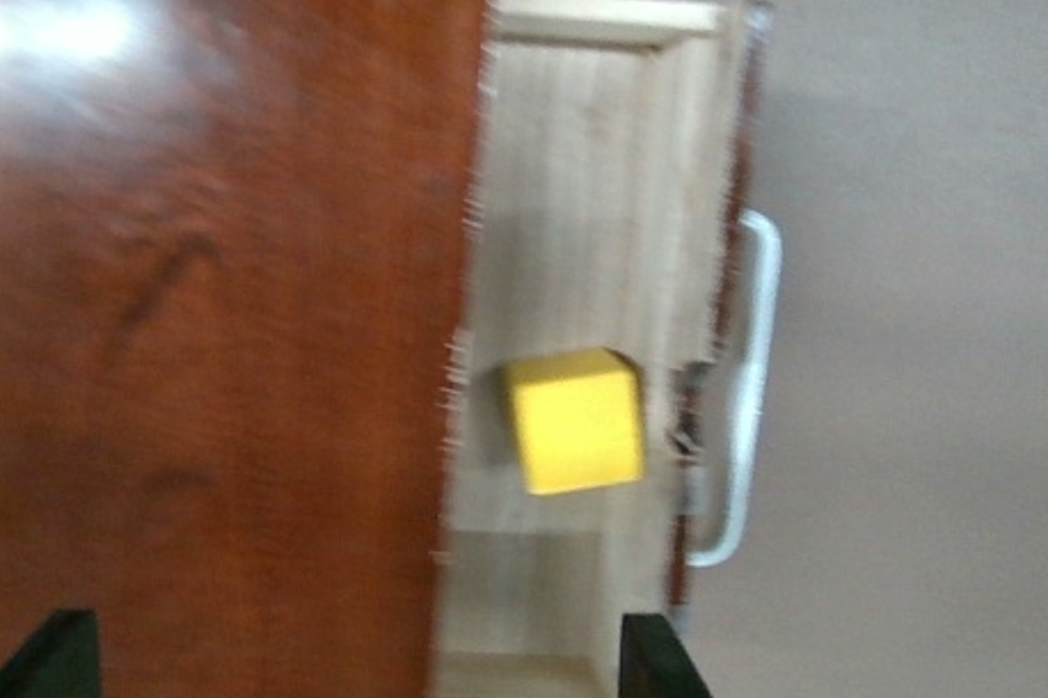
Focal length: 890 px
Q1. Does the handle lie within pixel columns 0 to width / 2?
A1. No.

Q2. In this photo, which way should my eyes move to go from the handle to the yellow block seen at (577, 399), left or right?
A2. Left.

